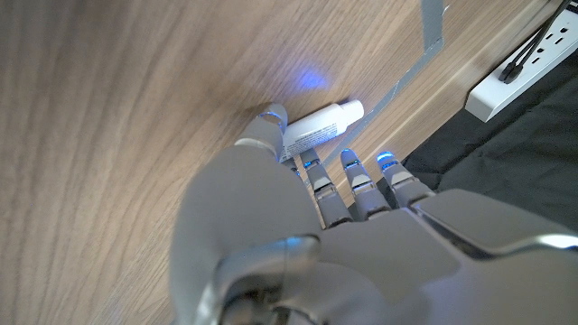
Q1. Is the spot at pixel (x=419, y=25) less than 0.1 metres away from where the picture was taken?
A1. Nope.

Q2. Which of these two is further from the camera: the spot at pixel (x=97, y=257), the black plug?
A2. The black plug.

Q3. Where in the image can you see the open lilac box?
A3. No open lilac box visible.

Q4. Depth to the spot at pixel (x=191, y=33), please.
A4. 0.089 metres.

